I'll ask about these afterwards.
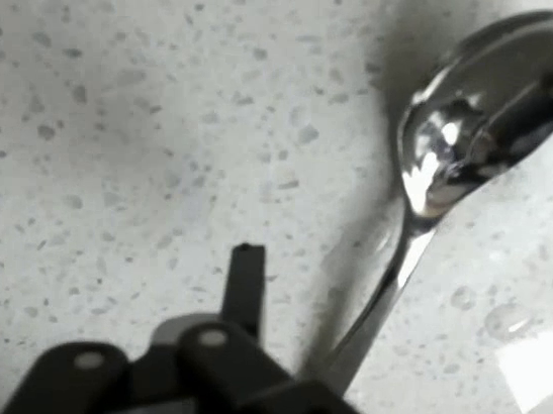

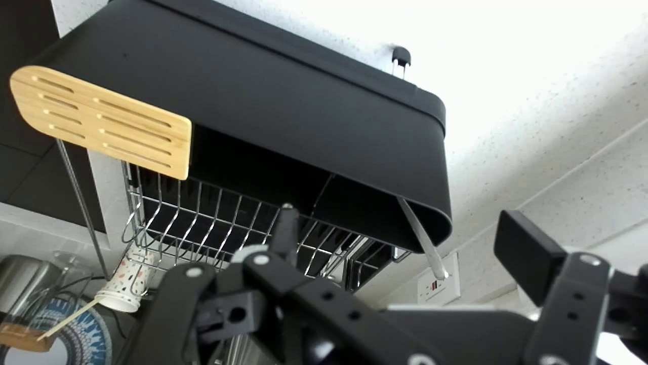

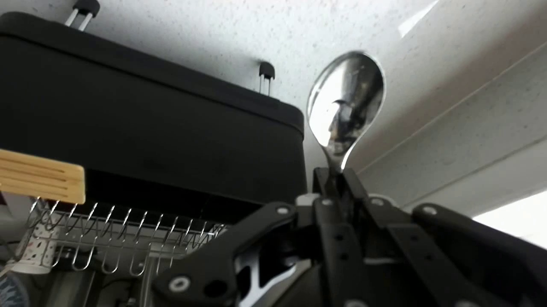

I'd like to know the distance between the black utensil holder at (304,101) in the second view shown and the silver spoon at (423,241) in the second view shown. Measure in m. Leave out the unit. 0.139
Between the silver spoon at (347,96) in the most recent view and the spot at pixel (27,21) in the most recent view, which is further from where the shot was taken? spot at pixel (27,21) in the most recent view
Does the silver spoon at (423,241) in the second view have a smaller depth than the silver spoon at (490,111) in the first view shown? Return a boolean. false
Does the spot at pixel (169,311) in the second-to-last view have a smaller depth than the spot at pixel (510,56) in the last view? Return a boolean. true
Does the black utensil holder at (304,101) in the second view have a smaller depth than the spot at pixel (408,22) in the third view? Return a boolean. true
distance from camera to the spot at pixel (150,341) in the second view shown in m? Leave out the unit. 0.083
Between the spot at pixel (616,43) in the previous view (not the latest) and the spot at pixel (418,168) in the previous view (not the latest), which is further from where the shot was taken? spot at pixel (616,43) in the previous view (not the latest)
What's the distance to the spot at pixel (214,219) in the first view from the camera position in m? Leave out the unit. 0.179
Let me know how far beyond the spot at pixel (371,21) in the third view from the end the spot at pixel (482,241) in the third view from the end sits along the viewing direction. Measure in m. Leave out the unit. 0.029
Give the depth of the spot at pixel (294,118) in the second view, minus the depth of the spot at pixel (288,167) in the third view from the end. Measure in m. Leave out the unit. 0.084
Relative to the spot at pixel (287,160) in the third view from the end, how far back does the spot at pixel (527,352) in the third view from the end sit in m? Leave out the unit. 0.034
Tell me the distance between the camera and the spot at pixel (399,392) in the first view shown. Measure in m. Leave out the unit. 0.210
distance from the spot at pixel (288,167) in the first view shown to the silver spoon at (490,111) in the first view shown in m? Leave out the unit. 0.048
